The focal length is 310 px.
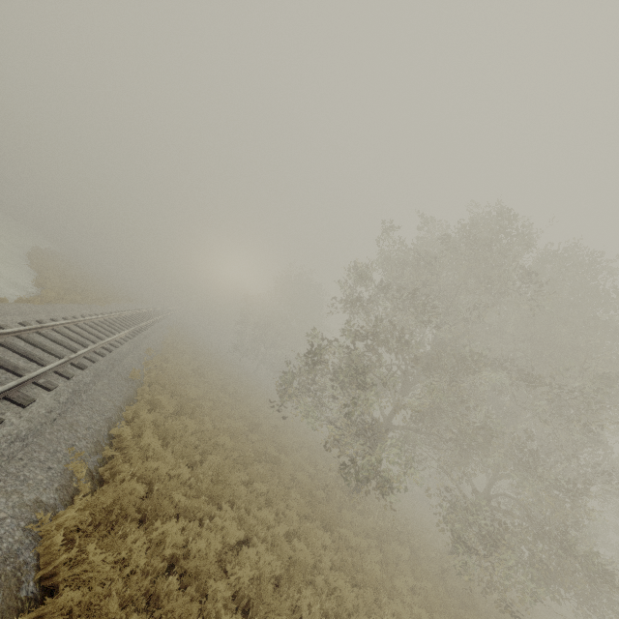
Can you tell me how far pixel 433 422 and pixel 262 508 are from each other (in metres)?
10.2

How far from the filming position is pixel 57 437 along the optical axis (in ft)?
20.4

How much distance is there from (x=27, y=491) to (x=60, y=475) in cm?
72

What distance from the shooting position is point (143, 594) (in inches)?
191

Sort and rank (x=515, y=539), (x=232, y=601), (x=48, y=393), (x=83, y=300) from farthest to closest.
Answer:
(x=83, y=300), (x=515, y=539), (x=48, y=393), (x=232, y=601)

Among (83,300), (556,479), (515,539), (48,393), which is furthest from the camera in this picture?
(83,300)

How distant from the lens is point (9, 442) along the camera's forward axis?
5184 millimetres

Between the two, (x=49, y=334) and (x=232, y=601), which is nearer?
(x=232, y=601)

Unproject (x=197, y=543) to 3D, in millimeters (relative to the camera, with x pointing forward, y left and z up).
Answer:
(5992, 2163, -4522)

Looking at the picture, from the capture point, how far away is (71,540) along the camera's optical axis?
4.80m

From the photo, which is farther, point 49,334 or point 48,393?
point 49,334

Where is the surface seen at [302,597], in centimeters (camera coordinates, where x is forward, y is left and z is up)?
(652, 15, -606)

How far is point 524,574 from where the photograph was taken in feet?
37.8

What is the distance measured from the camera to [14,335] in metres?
8.77

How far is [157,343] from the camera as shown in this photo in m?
22.7

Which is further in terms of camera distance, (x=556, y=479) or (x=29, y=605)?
(x=556, y=479)

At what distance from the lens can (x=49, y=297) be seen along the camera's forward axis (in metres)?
15.4

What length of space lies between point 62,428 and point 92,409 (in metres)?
1.56

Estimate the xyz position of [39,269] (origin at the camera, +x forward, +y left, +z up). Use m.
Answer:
(22.62, 19.76, 2.93)

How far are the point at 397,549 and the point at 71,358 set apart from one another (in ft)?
45.5

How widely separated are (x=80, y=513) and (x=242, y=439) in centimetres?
912

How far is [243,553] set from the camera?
646 cm

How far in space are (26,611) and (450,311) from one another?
1593cm
